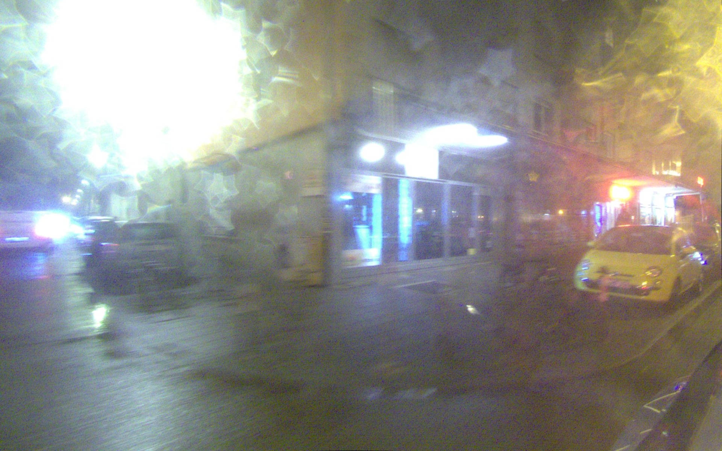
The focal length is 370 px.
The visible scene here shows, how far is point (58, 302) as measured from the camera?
6.98 m

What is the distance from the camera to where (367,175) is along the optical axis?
892 centimetres

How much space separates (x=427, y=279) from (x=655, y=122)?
1002 inches

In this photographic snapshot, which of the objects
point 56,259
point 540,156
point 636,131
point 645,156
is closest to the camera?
point 540,156

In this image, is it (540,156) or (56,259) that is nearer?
(540,156)

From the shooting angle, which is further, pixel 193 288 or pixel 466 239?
pixel 466 239

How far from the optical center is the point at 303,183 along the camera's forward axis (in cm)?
896

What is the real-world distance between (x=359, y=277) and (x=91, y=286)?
6.16 meters

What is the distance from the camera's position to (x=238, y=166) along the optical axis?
11821mm

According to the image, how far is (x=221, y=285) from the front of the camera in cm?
818

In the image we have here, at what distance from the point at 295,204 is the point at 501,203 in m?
7.47

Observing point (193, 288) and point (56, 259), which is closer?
point (193, 288)

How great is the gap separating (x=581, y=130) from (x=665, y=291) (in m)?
12.1

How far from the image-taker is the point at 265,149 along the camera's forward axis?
10.5m

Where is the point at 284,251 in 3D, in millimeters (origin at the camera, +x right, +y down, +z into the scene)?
(-1758, 720, 9111)

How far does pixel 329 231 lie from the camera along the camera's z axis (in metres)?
8.15

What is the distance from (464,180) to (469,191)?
2.47 m

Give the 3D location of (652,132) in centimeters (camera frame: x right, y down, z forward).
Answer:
(1934, -556, 2431)

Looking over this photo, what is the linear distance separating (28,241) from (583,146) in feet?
71.6

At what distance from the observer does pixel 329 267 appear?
26.8 feet

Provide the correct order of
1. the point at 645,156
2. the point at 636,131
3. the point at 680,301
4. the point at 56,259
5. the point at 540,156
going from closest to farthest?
1. the point at 680,301
2. the point at 540,156
3. the point at 56,259
4. the point at 636,131
5. the point at 645,156

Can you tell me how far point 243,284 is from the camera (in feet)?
27.5

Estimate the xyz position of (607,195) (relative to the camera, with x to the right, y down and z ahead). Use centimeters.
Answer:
(1330, -129, 1977)
